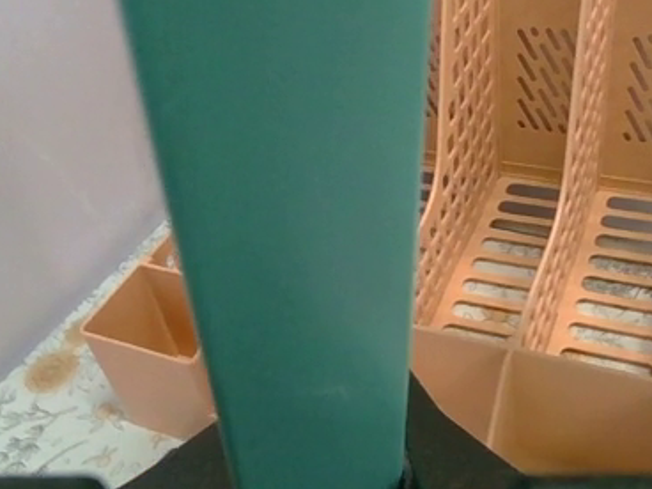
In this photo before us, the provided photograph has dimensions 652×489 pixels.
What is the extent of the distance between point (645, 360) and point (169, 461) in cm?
44.3

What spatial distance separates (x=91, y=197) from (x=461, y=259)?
0.298 meters

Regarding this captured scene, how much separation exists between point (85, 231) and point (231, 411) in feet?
1.910

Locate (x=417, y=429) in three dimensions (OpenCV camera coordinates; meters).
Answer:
(0.012, 0.024, 0.098)

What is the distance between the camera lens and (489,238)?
582 mm

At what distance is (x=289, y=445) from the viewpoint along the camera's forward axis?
0.240 ft

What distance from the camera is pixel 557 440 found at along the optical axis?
41.4cm

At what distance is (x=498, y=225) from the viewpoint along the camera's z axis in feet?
1.945

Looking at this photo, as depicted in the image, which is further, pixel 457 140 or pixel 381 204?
pixel 457 140

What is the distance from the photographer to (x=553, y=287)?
0.476 m

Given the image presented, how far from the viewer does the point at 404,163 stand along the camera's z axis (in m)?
0.057

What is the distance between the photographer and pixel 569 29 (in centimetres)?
53.3

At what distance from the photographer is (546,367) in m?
0.381

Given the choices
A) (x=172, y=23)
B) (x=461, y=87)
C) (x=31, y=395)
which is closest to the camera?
(x=172, y=23)

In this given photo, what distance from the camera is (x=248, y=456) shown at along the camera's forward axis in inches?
2.84

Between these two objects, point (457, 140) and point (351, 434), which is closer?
point (351, 434)

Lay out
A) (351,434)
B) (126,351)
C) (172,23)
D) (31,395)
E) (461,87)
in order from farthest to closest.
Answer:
(31,395) → (461,87) → (126,351) → (351,434) → (172,23)

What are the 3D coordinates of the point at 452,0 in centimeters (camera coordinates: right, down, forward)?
(7.7, -14.7, 46.3)

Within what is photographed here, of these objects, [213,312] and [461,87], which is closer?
[213,312]

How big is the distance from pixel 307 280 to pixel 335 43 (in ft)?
0.065

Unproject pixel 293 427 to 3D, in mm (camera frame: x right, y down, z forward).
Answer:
(-3, 17, 72)

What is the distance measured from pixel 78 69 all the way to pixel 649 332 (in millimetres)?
450

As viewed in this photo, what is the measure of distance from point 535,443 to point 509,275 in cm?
15.6
